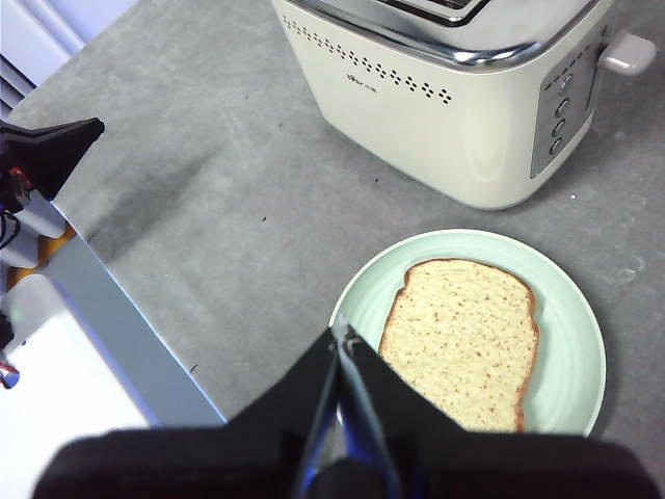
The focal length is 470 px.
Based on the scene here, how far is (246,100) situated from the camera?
22.44 inches

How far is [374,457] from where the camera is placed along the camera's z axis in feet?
0.272

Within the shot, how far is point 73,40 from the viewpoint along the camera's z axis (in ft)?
4.033

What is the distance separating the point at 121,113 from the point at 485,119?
20.14 inches

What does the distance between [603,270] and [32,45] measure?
1.374 metres

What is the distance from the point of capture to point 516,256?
1.214ft

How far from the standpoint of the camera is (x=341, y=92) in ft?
1.322

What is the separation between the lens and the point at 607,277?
36.5 cm

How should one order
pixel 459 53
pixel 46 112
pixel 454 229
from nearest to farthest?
pixel 459 53 < pixel 454 229 < pixel 46 112

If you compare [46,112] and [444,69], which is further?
[46,112]

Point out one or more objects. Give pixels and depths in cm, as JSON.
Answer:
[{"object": "mint-green plate", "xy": [576, 301], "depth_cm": 34.1}, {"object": "bread", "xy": [463, 343], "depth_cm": 35.0}, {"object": "cream toaster", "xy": [447, 115], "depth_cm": 31.7}]

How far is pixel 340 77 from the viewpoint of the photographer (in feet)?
1.253

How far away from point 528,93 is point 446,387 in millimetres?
205

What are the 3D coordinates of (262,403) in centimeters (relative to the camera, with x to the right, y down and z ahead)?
(-1.4, 2.9, 8.7)

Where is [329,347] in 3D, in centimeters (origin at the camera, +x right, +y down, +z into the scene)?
(-0.3, 2.4, 11.2)

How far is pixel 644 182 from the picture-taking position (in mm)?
390

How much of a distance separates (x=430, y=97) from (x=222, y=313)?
273 mm

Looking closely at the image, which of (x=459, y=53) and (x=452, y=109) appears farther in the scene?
(x=452, y=109)
